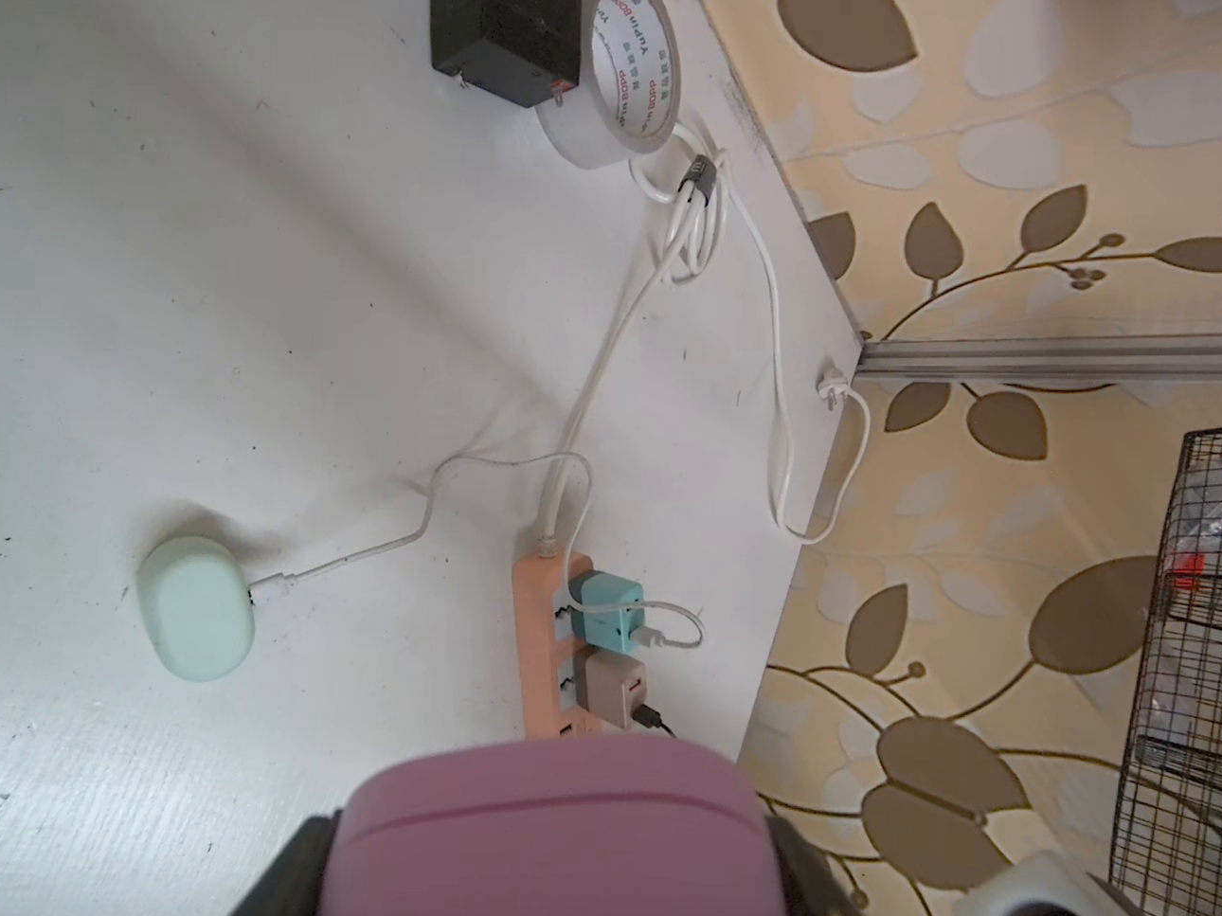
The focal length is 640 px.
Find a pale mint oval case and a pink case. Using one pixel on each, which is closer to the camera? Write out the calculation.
Pale mint oval case: at (193, 589), depth ≈ 26.9 cm
Pink case: at (553, 908), depth ≈ 6.5 cm
Compare the depths: 6.5 < 26.9
Closer to the camera: pink case
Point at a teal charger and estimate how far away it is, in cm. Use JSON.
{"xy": [597, 589], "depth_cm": 40.7}
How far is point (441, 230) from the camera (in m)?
0.36
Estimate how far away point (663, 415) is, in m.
0.53
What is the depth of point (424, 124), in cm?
34.5
